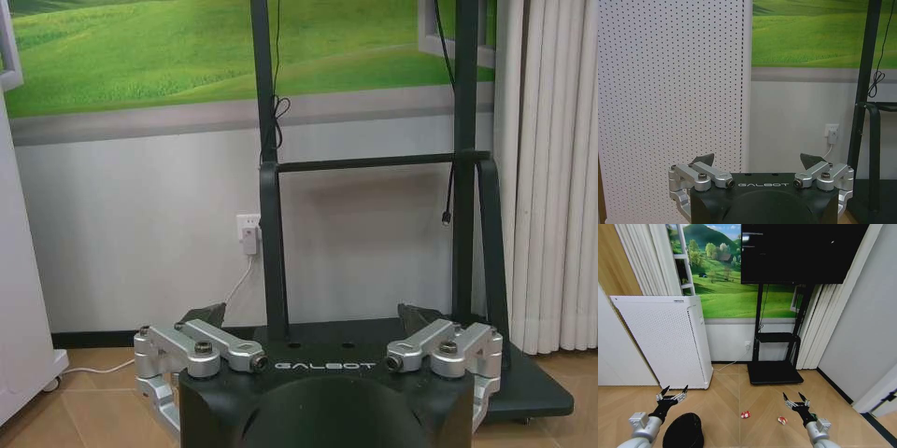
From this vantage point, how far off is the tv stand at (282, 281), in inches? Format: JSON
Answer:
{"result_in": 33.9}
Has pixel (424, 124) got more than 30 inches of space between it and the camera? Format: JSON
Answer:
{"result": true}
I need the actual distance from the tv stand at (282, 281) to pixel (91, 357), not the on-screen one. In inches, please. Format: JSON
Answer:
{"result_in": 30.1}
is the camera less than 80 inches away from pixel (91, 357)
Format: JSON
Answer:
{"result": true}
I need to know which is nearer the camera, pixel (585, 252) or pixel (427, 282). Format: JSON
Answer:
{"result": "pixel (585, 252)"}
